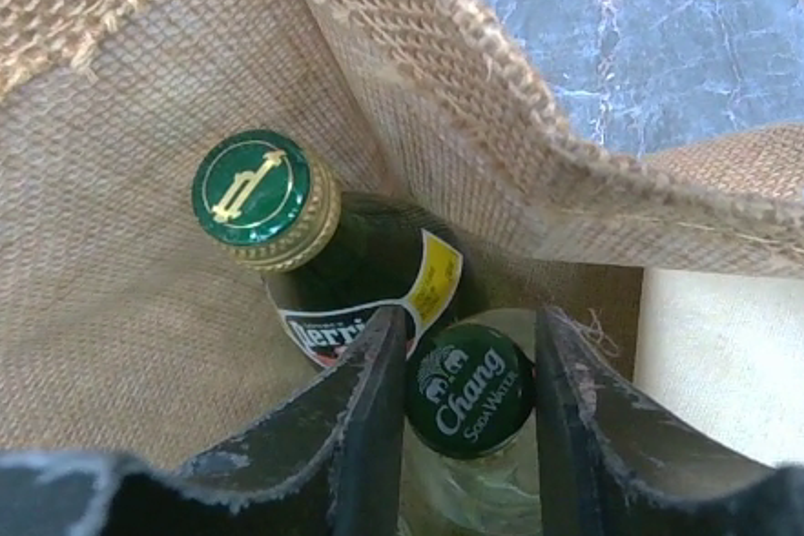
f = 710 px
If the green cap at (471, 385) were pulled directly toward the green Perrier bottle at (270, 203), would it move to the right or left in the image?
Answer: left
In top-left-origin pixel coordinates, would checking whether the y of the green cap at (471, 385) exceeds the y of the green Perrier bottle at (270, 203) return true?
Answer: yes
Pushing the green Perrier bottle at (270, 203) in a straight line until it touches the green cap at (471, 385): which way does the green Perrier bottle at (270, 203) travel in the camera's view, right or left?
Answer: right
